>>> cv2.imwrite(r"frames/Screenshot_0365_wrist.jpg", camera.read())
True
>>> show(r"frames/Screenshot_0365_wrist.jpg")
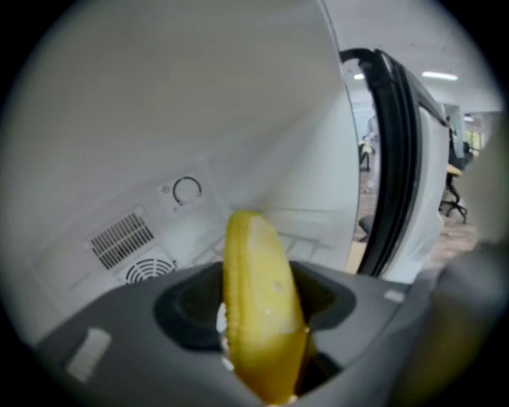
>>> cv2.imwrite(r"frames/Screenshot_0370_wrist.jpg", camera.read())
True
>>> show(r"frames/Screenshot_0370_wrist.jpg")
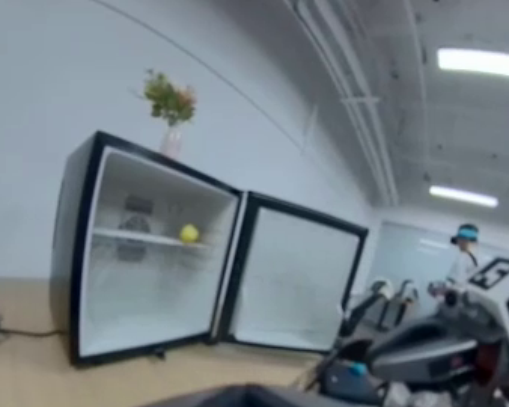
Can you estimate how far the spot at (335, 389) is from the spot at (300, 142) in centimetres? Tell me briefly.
Around 211.7 centimetres, point to point.

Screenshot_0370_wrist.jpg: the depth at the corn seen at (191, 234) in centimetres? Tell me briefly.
It's about 56.4 centimetres away.

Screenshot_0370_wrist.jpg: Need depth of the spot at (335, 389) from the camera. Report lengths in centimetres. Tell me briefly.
That's 92.6 centimetres.

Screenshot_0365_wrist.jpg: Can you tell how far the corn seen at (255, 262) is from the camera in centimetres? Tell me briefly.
9.5 centimetres or so.

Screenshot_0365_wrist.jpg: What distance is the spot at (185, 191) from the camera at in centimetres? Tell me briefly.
Roughly 16.1 centimetres.

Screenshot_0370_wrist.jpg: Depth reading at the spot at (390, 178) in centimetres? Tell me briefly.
I'd estimate 352.2 centimetres.

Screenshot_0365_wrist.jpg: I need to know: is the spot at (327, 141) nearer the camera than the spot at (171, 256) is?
Yes

